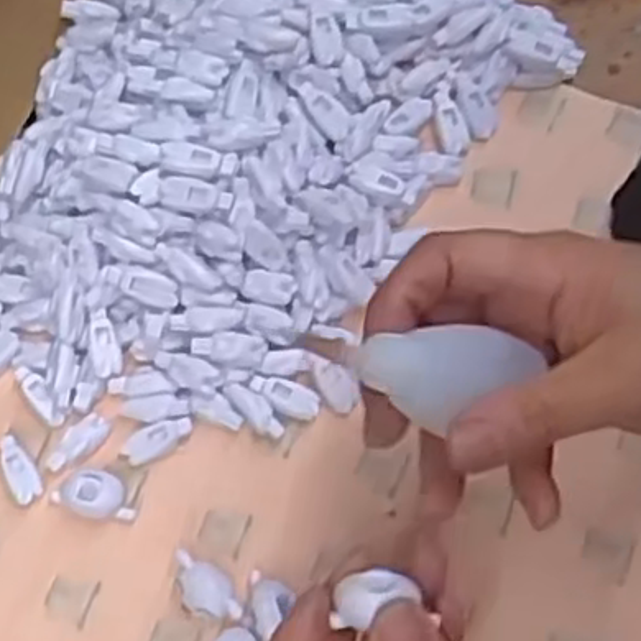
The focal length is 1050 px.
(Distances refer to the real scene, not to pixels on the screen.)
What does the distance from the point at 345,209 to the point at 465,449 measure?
5.83 inches

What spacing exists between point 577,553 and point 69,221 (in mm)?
234

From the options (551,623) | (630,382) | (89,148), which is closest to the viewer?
(630,382)

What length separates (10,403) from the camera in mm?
419

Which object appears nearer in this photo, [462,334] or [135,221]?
[462,334]

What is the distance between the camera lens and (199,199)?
15.93 inches

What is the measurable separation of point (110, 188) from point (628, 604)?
0.248 metres

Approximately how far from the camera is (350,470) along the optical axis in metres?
0.403

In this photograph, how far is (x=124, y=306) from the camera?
16.54 inches

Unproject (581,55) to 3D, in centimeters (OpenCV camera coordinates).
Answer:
(11.1, -11.3, 46.3)

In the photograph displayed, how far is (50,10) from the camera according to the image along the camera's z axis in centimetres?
48.0

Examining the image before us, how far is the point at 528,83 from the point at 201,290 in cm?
17.2

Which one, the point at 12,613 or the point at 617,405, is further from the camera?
the point at 12,613

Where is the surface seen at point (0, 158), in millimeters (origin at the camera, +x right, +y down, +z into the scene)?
(-136, -69, 445)

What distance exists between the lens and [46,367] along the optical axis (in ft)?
1.359

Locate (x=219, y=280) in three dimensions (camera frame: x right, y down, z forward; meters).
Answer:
(-0.039, -0.016, 0.408)

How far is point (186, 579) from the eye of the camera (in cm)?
37.8

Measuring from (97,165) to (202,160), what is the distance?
0.042m

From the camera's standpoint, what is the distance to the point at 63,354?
0.410 metres

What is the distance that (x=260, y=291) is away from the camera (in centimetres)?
41.5

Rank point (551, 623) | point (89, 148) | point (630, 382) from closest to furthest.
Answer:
point (630, 382) → point (551, 623) → point (89, 148)

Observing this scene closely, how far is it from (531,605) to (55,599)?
0.578ft

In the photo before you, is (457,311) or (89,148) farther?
(89,148)
